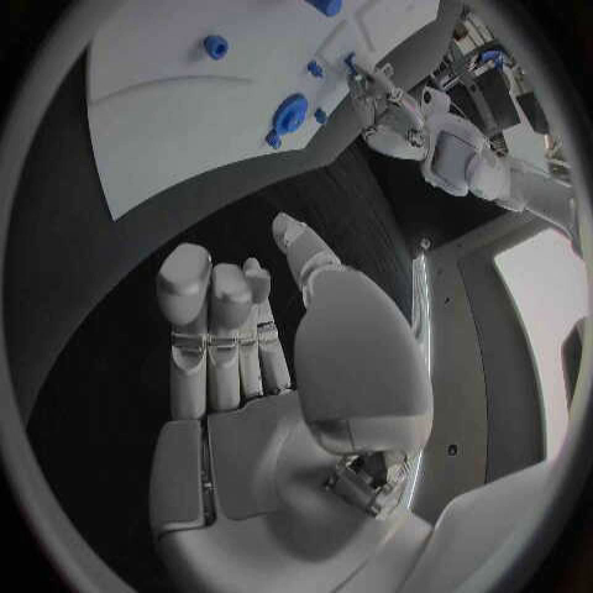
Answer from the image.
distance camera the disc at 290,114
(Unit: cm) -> 18.2 cm
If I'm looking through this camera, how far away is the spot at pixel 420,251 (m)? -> 2.085 m
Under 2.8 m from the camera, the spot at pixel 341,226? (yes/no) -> Yes
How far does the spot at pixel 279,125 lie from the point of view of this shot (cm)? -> 19.3 cm
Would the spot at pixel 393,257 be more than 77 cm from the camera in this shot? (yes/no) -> Yes
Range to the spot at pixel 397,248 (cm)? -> 191.4 cm
